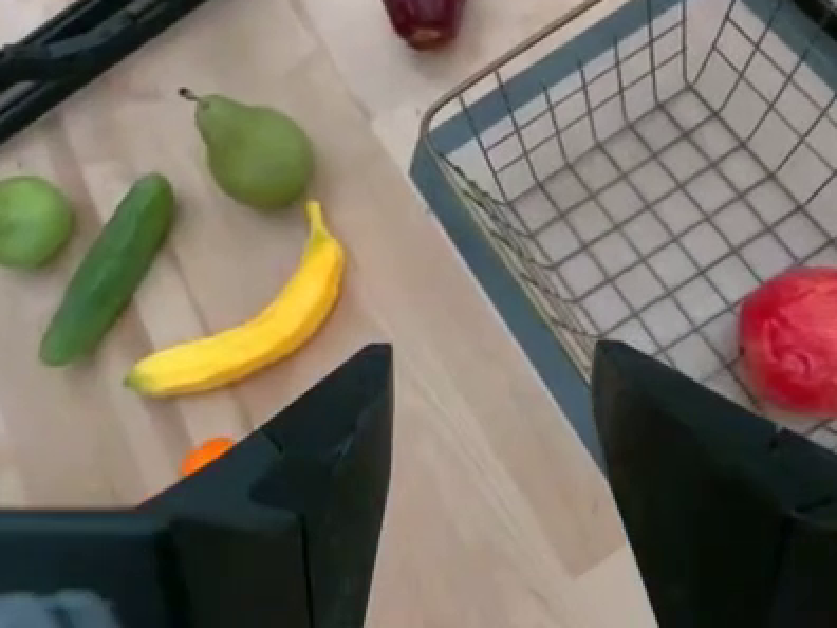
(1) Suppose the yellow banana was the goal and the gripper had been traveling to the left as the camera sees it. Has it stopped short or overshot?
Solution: stopped short
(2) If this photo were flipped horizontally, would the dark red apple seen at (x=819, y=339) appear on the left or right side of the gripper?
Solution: left
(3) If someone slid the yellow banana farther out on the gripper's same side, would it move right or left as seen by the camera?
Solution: left
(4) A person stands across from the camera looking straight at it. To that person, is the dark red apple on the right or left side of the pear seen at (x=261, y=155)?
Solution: left
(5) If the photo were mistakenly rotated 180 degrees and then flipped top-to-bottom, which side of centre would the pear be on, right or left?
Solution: right
